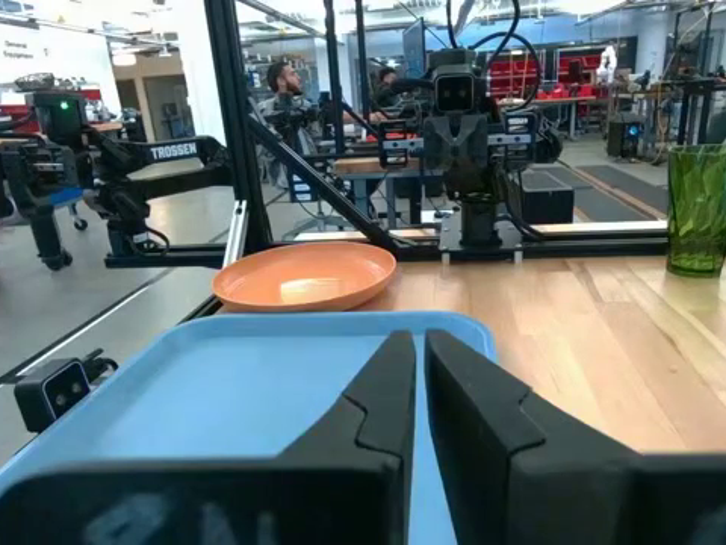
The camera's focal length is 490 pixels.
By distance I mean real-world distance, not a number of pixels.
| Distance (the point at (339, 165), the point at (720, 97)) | 4.07 m |
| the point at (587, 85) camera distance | 4.56 m |
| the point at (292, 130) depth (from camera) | 2.13 m |
